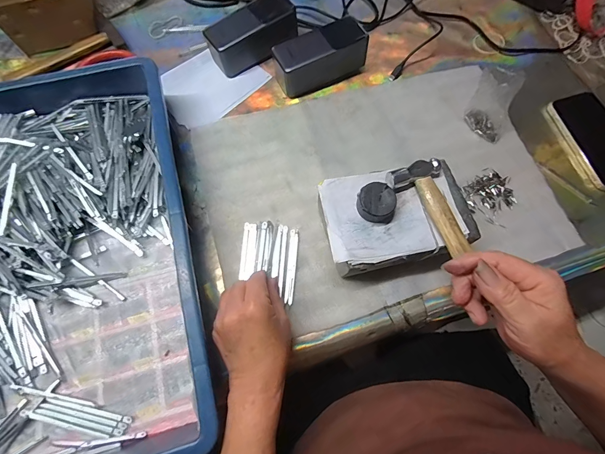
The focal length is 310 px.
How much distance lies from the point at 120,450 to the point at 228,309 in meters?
0.179

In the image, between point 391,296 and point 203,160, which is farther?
point 203,160

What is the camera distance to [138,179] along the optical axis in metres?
0.382

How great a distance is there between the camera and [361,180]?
1.155 ft

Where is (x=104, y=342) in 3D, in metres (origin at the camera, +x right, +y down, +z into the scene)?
(-0.214, 0.125, 0.345)

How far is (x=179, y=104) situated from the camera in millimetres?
445

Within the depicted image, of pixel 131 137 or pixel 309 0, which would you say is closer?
pixel 131 137

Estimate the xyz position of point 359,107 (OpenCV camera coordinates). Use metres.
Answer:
(0.083, -0.173, 0.454)

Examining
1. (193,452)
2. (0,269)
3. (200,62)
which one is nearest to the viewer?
(193,452)

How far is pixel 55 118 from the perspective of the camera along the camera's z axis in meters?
0.394

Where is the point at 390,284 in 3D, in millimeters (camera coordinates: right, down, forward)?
(104, 68, 369)

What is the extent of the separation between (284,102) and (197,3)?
0.236 metres

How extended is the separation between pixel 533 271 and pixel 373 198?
0.148 m

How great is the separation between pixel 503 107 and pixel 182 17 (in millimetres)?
494

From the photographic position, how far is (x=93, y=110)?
1.314 ft

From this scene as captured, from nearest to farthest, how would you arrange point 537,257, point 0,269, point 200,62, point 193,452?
point 193,452, point 0,269, point 537,257, point 200,62

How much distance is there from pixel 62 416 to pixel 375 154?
1.496 feet

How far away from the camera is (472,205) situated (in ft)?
1.328

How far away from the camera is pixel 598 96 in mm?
465

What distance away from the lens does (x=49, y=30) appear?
446 mm

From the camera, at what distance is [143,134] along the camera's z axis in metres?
0.386

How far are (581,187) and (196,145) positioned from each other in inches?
20.38

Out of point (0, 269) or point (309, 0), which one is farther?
point (309, 0)
